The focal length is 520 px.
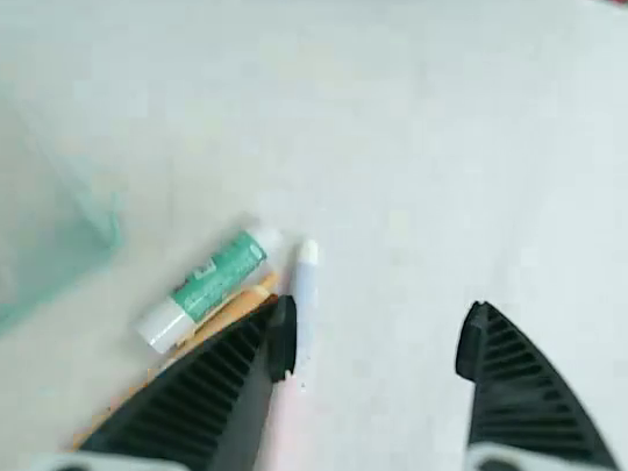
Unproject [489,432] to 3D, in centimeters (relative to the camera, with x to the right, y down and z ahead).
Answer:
(2.9, 3.2, 8.5)

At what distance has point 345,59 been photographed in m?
0.333

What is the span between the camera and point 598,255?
328mm

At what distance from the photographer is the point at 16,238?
10.69 inches

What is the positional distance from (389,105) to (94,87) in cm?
17.4

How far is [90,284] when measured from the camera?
0.891 feet

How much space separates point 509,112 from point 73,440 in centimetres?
31.5

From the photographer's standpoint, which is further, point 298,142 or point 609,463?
point 298,142

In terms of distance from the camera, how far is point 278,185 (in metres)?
0.303

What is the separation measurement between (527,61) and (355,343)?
0.229m

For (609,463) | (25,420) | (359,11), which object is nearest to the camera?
(609,463)

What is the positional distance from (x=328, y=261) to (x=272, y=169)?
0.063m

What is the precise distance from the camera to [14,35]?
0.983ft

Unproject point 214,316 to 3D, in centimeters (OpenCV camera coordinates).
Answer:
(-5.2, 4.3, 27.7)

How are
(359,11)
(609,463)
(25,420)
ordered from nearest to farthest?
(609,463) < (25,420) < (359,11)

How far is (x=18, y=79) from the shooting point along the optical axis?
29.3cm

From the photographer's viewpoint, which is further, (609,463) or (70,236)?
(70,236)

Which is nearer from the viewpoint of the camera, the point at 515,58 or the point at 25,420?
the point at 25,420

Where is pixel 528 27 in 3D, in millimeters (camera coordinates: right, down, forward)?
(151, -147, 366)

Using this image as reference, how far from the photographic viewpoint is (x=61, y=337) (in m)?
0.262

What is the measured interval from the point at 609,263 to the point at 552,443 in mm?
288

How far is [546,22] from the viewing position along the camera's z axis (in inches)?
14.55

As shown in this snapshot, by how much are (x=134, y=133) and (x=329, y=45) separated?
0.133m
